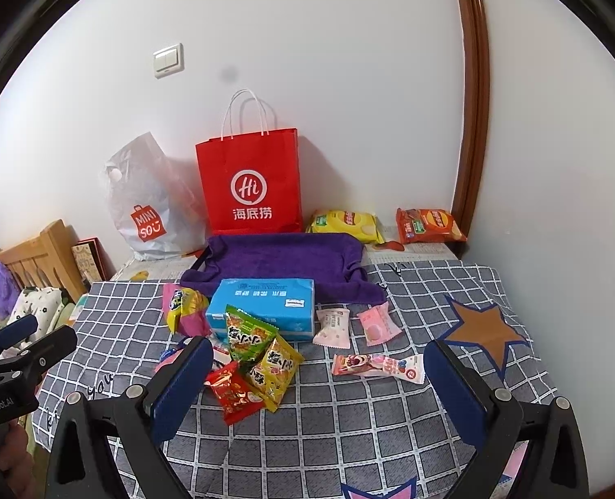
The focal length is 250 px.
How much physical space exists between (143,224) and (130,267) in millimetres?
129

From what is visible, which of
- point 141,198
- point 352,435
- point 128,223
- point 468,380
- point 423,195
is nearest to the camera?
point 468,380

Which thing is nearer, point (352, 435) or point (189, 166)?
point (352, 435)

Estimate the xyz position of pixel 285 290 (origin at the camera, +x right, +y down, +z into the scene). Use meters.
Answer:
(-0.033, 0.060, 0.362)

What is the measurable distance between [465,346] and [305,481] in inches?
11.47

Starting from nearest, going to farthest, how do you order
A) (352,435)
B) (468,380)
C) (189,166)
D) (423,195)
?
(468,380), (352,435), (189,166), (423,195)

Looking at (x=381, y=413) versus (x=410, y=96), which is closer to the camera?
(x=381, y=413)

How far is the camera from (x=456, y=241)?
64.4cm

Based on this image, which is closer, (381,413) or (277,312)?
(381,413)

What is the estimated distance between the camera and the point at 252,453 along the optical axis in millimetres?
200

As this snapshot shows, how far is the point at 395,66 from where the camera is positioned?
471 millimetres

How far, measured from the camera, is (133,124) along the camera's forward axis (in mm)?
520

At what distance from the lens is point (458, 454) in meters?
0.169

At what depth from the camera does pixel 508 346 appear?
0.916ft

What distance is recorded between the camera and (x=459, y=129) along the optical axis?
546 mm

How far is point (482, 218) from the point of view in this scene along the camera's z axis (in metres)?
0.566

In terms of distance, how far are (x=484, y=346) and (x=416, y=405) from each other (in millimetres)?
157

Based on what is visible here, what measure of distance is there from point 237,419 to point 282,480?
90mm

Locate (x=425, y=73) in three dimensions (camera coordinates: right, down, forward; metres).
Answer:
(0.291, -0.460, 0.473)

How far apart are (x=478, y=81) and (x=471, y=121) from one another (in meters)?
0.124

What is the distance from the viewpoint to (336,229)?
600 millimetres

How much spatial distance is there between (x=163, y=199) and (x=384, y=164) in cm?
55.4

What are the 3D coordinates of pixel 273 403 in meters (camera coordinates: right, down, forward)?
(-0.041, 0.176, 0.248)
